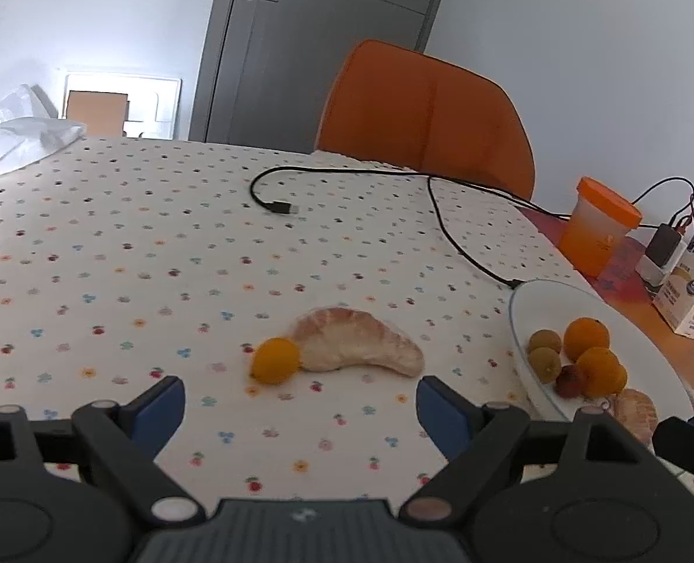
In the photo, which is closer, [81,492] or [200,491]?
[81,492]

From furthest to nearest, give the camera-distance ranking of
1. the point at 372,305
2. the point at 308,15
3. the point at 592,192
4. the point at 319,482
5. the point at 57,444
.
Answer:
the point at 308,15
the point at 592,192
the point at 372,305
the point at 319,482
the point at 57,444

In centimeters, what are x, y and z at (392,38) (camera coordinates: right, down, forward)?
(20.9, -99.5, 158.3)

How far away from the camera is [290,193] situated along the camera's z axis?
426 mm

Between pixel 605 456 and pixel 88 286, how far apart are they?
0.900 feet

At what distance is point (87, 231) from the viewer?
280 millimetres

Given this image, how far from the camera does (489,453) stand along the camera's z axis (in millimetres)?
78

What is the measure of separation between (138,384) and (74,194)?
0.211 metres

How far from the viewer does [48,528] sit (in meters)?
0.044

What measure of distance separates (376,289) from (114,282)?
19.0cm

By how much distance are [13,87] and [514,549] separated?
187.6cm

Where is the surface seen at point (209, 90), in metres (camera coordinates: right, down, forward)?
(-0.511, -0.733, 1.483)

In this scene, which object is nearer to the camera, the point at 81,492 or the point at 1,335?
the point at 81,492

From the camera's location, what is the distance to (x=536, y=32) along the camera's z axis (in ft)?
3.567

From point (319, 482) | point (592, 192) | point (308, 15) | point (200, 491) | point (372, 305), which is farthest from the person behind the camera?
point (308, 15)

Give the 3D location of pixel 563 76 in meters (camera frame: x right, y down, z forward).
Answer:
(0.628, -0.571, 1.020)

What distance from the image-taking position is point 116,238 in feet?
0.933

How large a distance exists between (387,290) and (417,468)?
15.3 centimetres

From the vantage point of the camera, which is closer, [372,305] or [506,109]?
[372,305]

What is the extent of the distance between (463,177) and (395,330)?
2.117ft

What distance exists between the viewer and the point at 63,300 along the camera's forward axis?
0.729ft

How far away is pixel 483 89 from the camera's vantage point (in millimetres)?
798

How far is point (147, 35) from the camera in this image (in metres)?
1.282
